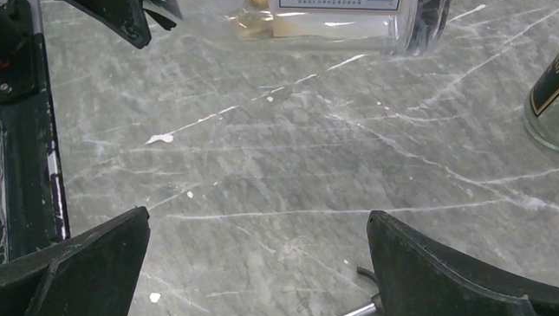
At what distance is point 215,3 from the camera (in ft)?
0.71

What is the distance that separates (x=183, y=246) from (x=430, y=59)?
343 millimetres

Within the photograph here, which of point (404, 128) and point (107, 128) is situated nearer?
point (404, 128)

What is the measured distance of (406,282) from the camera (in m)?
0.11

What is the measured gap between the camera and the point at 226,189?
0.39 metres

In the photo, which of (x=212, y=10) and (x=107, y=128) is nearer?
(x=212, y=10)

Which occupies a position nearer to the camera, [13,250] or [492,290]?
[492,290]

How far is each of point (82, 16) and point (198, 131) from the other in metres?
0.29

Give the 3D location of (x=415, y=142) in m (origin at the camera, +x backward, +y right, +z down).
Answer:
(-0.392, 0.140, -0.016)

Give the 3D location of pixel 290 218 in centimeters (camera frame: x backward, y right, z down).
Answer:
(-36.8, 1.1, 6.0)

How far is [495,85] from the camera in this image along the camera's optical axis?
41.4 cm

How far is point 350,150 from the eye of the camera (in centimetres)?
39.6

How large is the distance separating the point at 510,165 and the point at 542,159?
0.03 metres

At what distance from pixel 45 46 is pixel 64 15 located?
6.1cm

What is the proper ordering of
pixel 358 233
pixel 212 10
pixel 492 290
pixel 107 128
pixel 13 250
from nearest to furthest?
pixel 492 290
pixel 212 10
pixel 358 233
pixel 13 250
pixel 107 128

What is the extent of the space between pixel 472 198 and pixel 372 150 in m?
0.10

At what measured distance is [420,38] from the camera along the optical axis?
21.9 centimetres

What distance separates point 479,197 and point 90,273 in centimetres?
35.2

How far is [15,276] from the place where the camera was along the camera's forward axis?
77 millimetres

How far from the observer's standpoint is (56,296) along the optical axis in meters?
0.09

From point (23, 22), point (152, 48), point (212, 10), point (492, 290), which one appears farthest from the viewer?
point (23, 22)

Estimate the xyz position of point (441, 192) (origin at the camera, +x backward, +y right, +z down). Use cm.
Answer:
(-36.4, 15.6, 3.4)

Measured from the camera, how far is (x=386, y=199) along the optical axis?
0.37m
